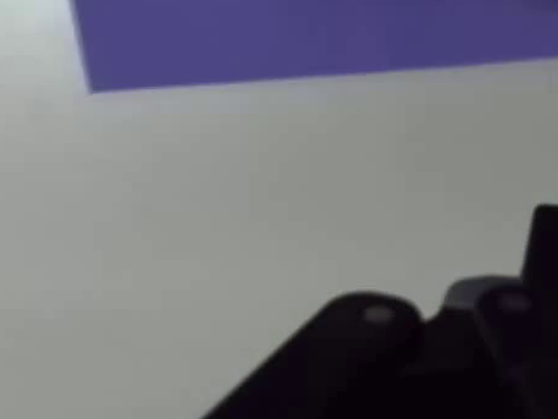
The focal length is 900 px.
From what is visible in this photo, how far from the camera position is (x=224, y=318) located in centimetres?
35.4

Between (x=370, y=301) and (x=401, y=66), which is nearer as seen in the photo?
(x=370, y=301)

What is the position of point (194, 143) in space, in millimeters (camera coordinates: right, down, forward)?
(-28, -23, 318)

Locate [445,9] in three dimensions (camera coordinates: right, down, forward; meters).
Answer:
(0.055, -0.067, 0.292)

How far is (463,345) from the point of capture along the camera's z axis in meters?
0.12

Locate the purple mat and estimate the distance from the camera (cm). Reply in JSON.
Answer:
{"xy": [219, 16], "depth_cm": 29.6}

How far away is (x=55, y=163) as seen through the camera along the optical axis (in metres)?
0.32

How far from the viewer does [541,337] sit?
4.49 inches

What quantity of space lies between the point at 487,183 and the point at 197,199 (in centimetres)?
10.4

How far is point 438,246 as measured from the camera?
0.34m

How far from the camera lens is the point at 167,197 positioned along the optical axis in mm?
328

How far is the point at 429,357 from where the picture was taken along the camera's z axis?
0.397ft

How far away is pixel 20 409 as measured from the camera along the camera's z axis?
37.4 centimetres

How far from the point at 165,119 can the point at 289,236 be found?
62 millimetres

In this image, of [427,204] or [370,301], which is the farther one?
[427,204]

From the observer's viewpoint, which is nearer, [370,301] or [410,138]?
[370,301]

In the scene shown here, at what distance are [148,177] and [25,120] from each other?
0.139ft

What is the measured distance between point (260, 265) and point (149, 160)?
0.185 ft
